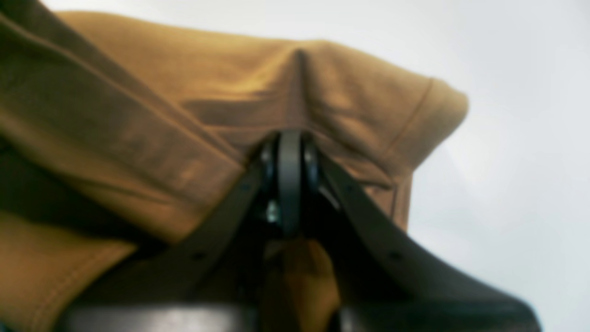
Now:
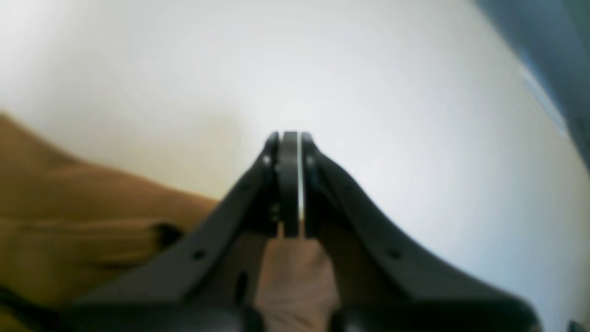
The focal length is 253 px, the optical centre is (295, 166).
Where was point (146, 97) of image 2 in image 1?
out of view
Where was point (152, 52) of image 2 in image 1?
out of view
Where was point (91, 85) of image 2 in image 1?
out of view
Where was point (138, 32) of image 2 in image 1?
out of view
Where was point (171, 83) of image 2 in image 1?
out of view
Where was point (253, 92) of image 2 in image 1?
out of view
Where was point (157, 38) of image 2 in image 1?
out of view
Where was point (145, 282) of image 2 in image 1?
on the gripper
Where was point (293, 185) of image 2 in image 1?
moved
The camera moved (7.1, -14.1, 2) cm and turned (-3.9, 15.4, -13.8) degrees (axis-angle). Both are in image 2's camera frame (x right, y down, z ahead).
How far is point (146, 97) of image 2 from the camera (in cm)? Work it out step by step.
In image 1: out of view, so can't triangulate
Depth ≈ 14.8 cm
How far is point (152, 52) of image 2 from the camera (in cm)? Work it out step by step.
In image 1: out of view, so can't triangulate
Depth ≈ 15.3 cm
